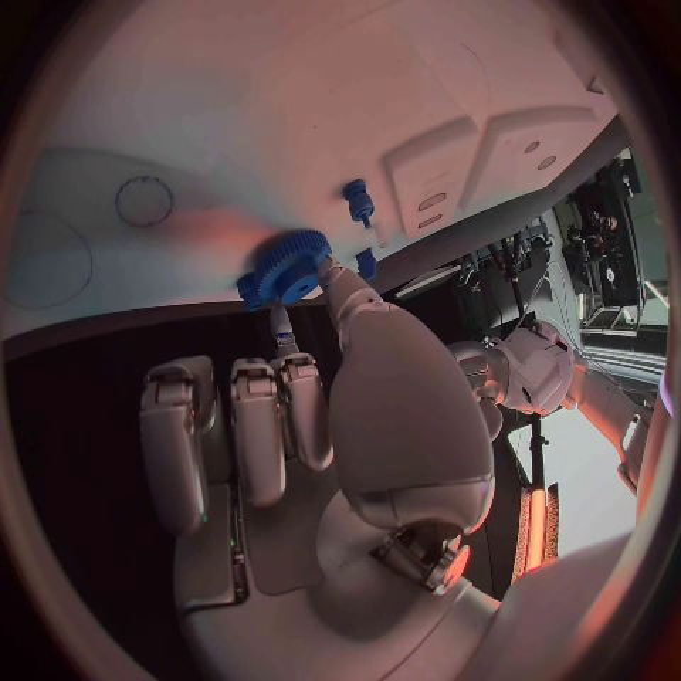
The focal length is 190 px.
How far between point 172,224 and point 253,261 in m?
0.068

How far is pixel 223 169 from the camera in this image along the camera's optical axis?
0.173 feet

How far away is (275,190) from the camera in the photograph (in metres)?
0.077

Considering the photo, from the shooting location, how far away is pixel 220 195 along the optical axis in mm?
64

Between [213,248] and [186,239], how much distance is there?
19mm

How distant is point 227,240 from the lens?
0.093 m

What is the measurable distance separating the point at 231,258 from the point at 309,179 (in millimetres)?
66

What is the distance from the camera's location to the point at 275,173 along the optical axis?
6.8 centimetres

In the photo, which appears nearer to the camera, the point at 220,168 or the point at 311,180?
the point at 220,168

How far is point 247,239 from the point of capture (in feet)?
0.332

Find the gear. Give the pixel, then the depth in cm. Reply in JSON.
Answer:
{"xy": [284, 268], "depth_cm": 12.2}

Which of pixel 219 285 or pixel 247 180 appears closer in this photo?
pixel 247 180

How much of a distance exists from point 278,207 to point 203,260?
0.053 m

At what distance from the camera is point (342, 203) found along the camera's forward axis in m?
0.108

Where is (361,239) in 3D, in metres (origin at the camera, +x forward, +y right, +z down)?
(0.168, 0.024, -0.075)

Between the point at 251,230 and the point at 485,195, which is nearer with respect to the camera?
the point at 251,230

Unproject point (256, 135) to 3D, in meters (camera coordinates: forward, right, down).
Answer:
(0.047, -0.027, -0.055)

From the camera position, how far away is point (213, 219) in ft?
0.240
